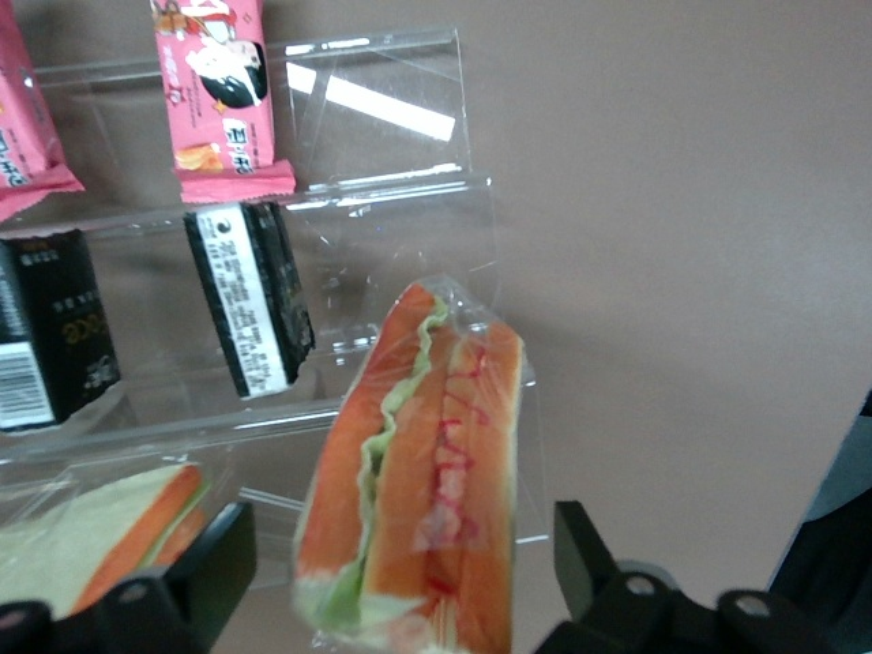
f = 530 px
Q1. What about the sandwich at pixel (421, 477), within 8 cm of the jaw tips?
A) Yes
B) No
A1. A

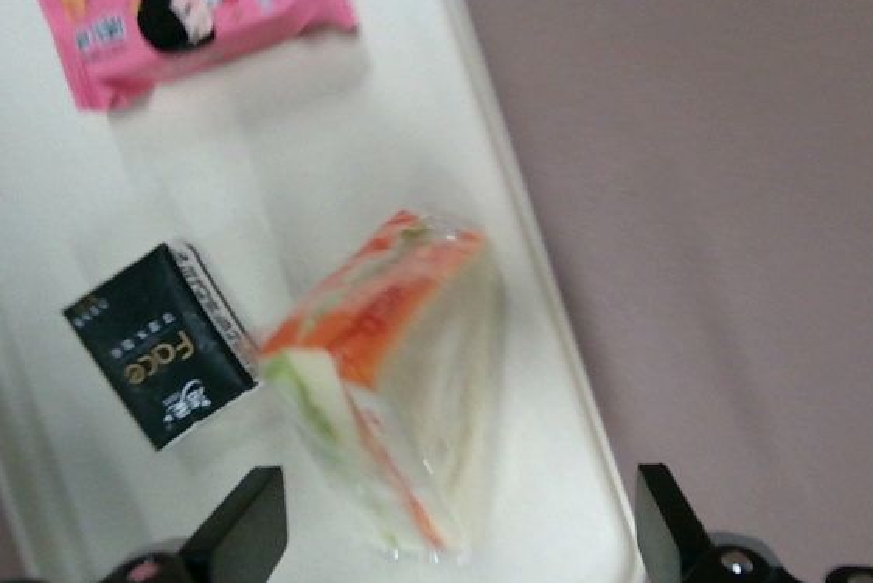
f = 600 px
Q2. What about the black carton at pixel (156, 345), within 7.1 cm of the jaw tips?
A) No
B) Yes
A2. A

